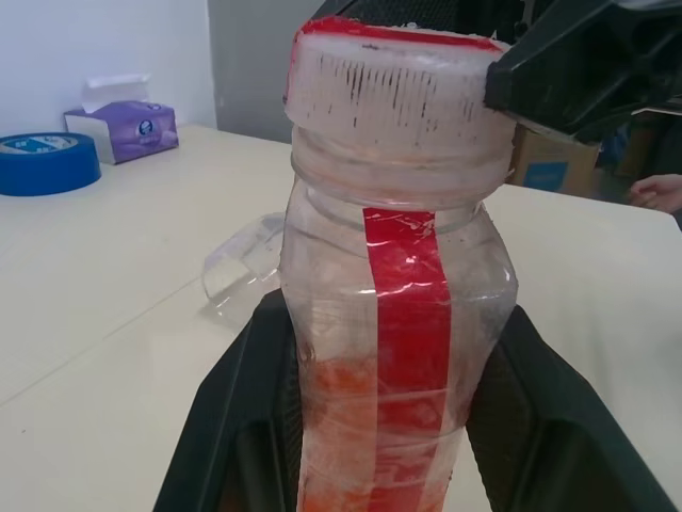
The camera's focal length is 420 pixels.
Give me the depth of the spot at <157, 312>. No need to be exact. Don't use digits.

twelve inches

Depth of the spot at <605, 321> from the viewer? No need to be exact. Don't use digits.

twelve inches

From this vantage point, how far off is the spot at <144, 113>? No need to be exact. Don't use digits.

twenty-four inches

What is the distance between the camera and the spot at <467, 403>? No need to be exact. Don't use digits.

three inches

